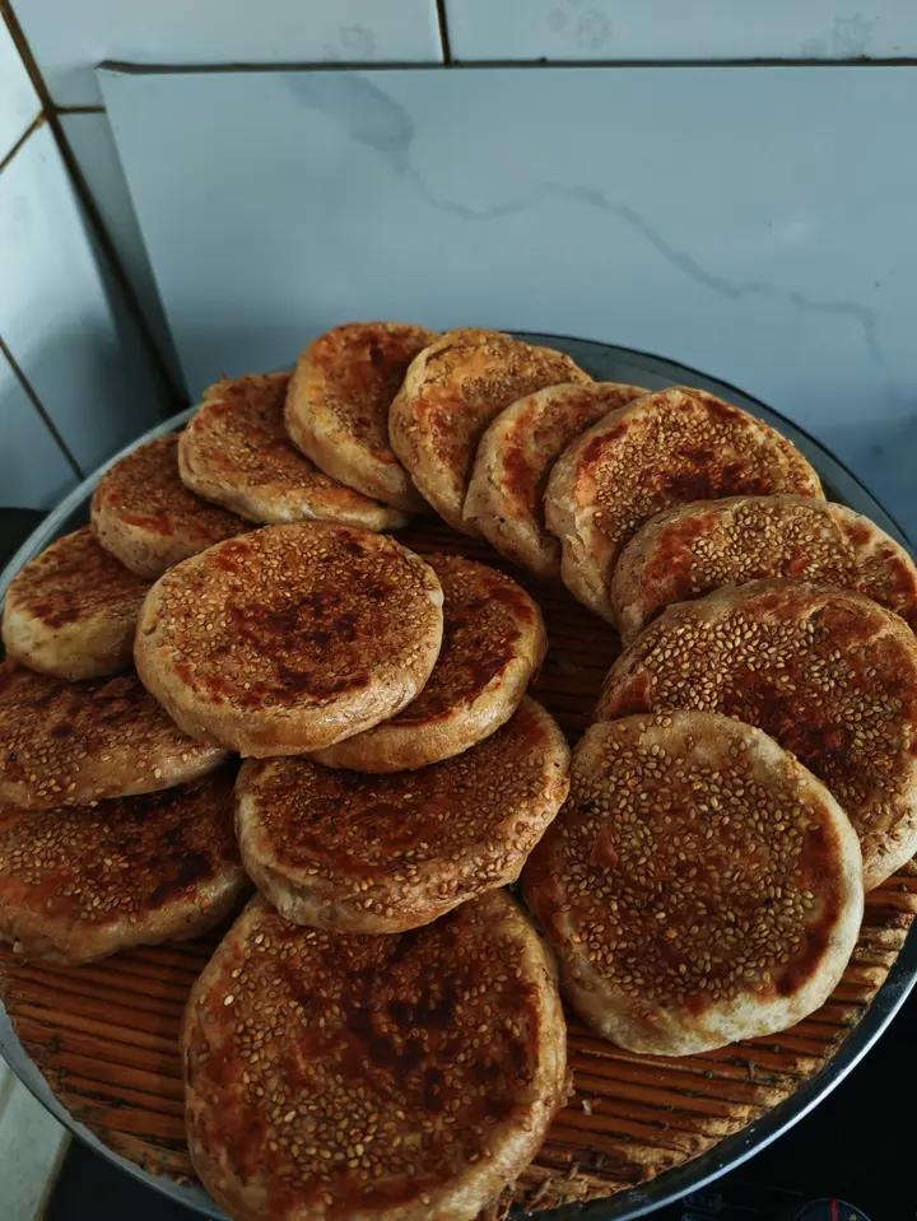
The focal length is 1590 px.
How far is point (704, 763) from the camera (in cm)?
43.6
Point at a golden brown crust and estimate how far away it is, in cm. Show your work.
Position in the image: (696, 885)
Edges: (647, 717), (741, 1038)
Size in the image = √((741 − 647)² + (1038 − 717)²) = 334 px
True size ≈ 9.0 cm
Distance from the camera = focal length × true size ÷ size in the image = 1590 × 9.0 ÷ 334 = 42.8 cm
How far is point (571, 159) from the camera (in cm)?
54.8
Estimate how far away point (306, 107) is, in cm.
54.2
